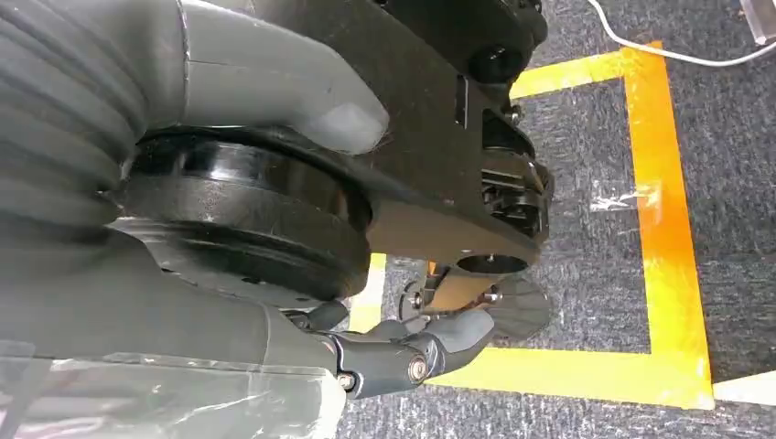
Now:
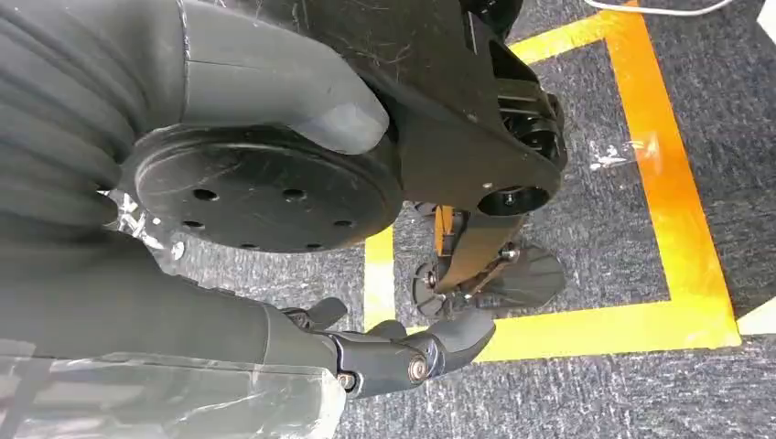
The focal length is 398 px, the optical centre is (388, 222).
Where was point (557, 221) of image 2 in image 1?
[550, 257]
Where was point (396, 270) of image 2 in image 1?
[386, 283]
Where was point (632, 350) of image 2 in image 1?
[606, 398]
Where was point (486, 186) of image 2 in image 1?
[464, 251]
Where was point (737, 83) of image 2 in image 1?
[749, 142]
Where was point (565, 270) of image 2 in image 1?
[552, 308]
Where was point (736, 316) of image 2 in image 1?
[713, 380]
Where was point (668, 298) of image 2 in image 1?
[648, 351]
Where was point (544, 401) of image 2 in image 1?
[512, 435]
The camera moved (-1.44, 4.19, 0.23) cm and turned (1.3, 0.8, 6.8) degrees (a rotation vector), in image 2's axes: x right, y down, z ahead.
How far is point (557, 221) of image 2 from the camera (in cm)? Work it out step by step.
Same point in image 1: (550, 257)
Lens distortion: small
With the camera's turn undone = (550, 257) rotated by (-1.3, -0.8, -6.8) degrees = (547, 247)
Shift in y = 247 − 221 = 26 px
Pixels from centre = 247 − 222 = 25 px
Depth = (focal length × move down − pixels from centre × move ahead) / shift = (398 × 4.19 − 25 × 0.23) / 26 = (1667.62 − 5.75) / 26 = 1661.87 / 26 = 63.9 cm
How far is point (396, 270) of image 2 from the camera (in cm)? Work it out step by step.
Same point in image 1: (386, 283)
Lens distortion: small
With the camera's turn undone = (386, 283) rotated by (-1.3, -0.8, -6.8) degrees = (388, 292)
Shift in y = 292 − 270 = 22 px
Pixels from centre = 292 − 222 = 70 px
Depth = (focal length × move down − pixels from centre × move ahead) / shift = (398 × 4.19 − 70 × 0.23) / 22 = (1667.62 − 16.1) / 22 = 1651.52 / 22 = 75.1 cm
